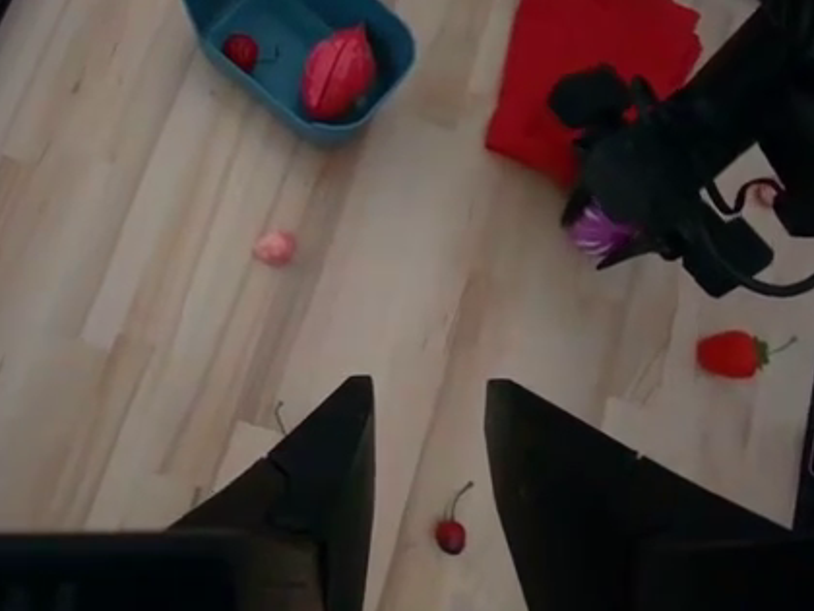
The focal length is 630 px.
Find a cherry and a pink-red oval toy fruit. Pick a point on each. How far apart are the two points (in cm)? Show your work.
Cherry: pixel (452, 534), depth ≈ 44.5 cm
Pink-red oval toy fruit: pixel (340, 66), depth ≈ 45.2 cm
Difference in the image plane ≈ 34.4 cm
Depth difference = 45.2 − 44.5 = 0.7 cm
Distance = √(difference in the image plane² + depth difference²) = √(34.4² + 0.7²) = 34.4 cm
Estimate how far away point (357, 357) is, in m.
0.465
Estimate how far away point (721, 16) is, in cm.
59.6
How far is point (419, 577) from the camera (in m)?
0.450
